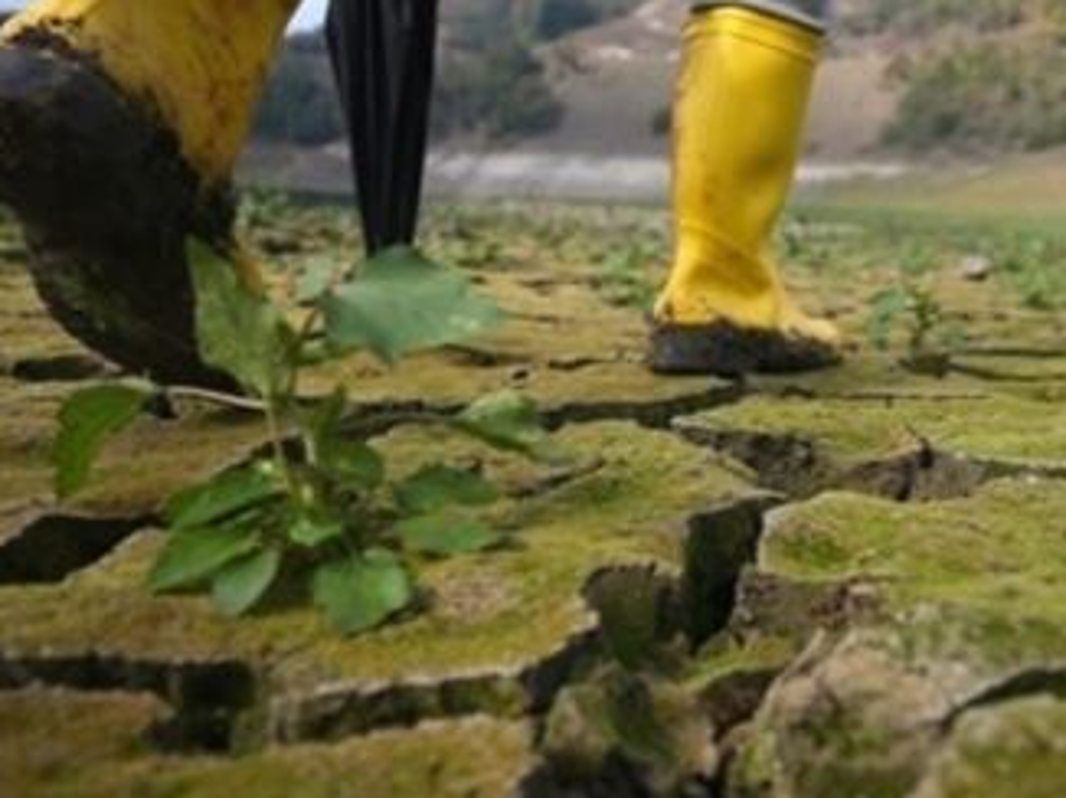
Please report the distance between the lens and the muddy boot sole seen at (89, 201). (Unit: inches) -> 44.7
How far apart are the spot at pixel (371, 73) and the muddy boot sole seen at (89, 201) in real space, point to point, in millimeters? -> 752
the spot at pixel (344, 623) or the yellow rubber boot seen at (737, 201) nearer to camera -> spot at pixel (344, 623)
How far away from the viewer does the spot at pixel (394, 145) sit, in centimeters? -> 186.0
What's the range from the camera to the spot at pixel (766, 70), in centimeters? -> 162.7
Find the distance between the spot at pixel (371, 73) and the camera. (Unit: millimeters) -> 1853
